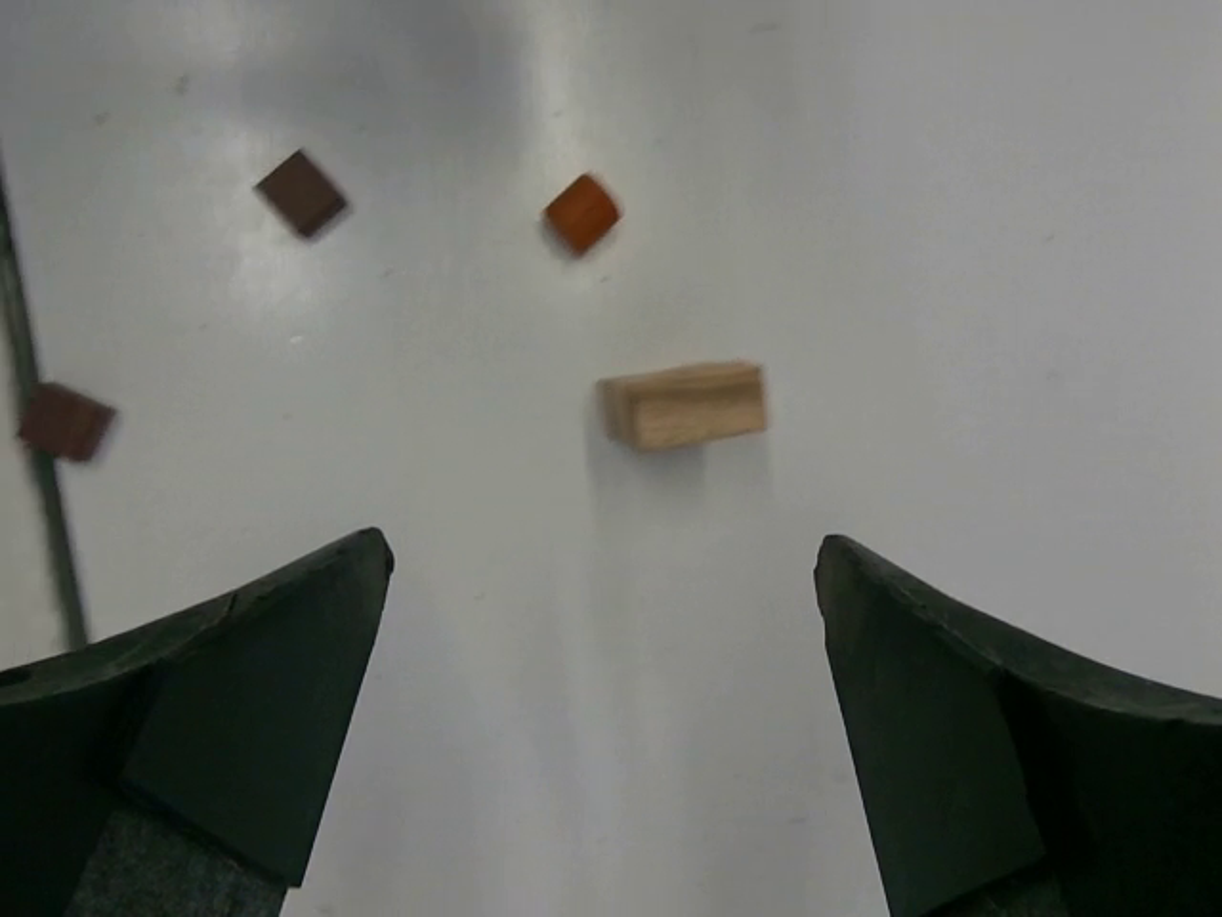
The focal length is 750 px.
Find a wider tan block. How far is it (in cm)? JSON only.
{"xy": [684, 405], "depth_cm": 32.5}
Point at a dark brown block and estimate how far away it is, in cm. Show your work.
Location: (298, 191)
Opposite edges: (282, 214), (325, 174)
Size in pixels = sqrt((325 - 282)^2 + (214 - 174)^2) = 59 px
Actual size ≈ 2.9 cm
Distance from the camera = focal length * actual size / size in pixels = 750 * 2.9 / 59 = 36.9 cm
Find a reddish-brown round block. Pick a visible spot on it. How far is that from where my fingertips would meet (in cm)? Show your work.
Where the fingertips would meet: pixel (599, 548), depth ≈ 14.9 cm
Reddish-brown round block: pixel (583, 214), depth ≈ 37.0 cm
Ahead = object depth - fingertip depth = 37.0 - 14.9 = 22.1 cm
Right of the fingertips ≈ -1.6 cm
Down from the fingertips ≈ -13.7 cm
Total distance = sqrt(ahead^2 + right^2 + down^2) = sqrt(22.1^2 + (-1.6)^2 + (-13.7)^2) = 26.1 cm
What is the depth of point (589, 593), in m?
0.419
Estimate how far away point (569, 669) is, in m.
0.422
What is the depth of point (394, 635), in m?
0.403
